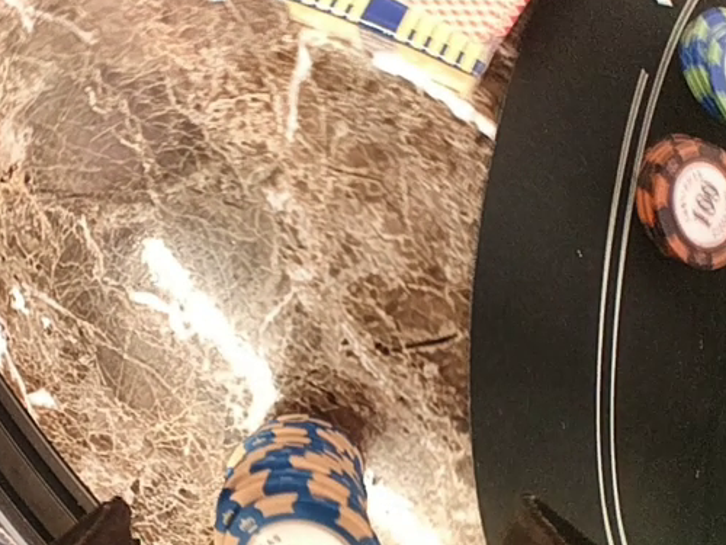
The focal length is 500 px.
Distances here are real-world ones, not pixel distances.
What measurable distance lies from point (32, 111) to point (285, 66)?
106 millimetres

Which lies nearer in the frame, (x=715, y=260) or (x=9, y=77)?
(x=715, y=260)

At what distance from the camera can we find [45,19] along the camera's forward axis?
15.9 centimetres

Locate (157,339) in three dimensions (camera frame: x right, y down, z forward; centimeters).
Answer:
(-7.1, 2.3, 16.2)

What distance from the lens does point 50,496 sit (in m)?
0.17

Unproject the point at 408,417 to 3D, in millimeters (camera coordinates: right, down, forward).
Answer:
(15, 47, 158)

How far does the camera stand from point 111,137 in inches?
6.28

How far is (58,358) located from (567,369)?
185 millimetres

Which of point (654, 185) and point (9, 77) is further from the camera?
point (9, 77)

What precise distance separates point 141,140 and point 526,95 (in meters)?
0.13

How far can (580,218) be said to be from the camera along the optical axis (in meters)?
0.15

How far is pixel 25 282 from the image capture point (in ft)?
0.54

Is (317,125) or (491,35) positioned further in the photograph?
(317,125)

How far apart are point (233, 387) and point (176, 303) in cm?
3.5

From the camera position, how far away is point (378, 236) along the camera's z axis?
0.16 meters

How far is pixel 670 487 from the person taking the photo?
0.15 m

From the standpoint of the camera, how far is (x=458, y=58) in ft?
0.44

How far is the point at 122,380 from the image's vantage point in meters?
0.16

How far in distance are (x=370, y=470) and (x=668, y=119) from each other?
0.520 ft

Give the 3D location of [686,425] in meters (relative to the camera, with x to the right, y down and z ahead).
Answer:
(0.119, 0.054, 0.150)

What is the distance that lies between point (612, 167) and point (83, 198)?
0.607ft
